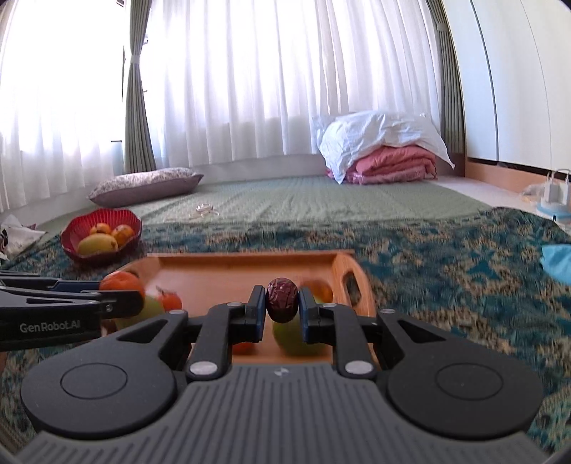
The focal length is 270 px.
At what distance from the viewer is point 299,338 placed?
0.715 ft

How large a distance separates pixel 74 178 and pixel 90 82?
68.5 centimetres

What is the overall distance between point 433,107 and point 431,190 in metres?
0.858

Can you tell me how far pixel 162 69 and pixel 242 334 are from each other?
6.707 ft

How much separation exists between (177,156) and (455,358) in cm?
194.8

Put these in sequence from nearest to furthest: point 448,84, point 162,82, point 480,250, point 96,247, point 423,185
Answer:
point 480,250 → point 96,247 → point 423,185 → point 448,84 → point 162,82

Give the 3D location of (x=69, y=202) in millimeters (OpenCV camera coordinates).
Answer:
(-1189, -148, 1130)

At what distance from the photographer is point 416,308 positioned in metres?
0.289

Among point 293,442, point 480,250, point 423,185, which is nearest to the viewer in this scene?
point 293,442

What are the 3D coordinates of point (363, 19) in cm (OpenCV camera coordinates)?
(56.3, -145.7, 136.6)

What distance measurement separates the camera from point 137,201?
4.272ft

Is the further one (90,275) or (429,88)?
(429,88)

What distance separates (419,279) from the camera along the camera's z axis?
13.87 inches

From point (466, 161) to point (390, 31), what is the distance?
103.2 centimetres

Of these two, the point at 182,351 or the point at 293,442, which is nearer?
the point at 293,442

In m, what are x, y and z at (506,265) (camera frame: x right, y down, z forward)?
(0.387, 0.063, 0.337)

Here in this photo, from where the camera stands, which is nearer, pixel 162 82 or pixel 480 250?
pixel 480 250

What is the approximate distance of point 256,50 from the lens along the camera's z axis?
148.1cm

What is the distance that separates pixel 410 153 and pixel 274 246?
106.1 cm

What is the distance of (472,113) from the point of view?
3.910 feet

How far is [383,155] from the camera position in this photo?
4.158 feet

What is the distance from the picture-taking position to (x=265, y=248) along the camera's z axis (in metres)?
0.530

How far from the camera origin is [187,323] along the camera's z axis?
8.4 centimetres
